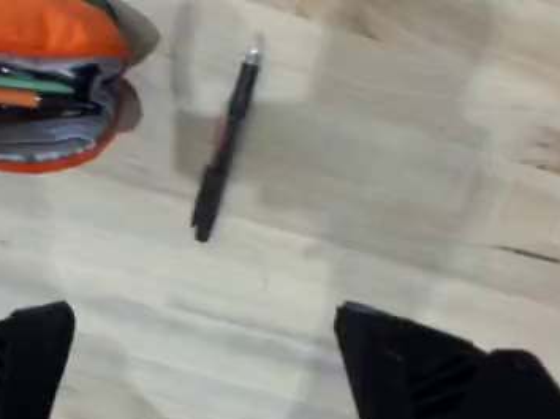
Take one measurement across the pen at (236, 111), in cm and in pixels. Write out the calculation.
Actual span ≈ 13.9 cm
Edges: (196, 238), (259, 41)
Apparent span = √((259 - 196)² + (238 - 41)²) = 207 px
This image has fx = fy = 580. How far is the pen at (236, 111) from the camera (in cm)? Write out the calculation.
Distance = focal length · actual span / apparent span = 580 · 13.9 / 207 = 38.9 cm
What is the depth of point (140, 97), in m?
0.383
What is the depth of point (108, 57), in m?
0.309
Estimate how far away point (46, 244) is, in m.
0.442
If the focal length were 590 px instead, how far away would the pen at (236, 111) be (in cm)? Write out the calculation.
Distance = focal length · actual span / apparent span = 590 · 13.9 / 207 = 39.6 cm
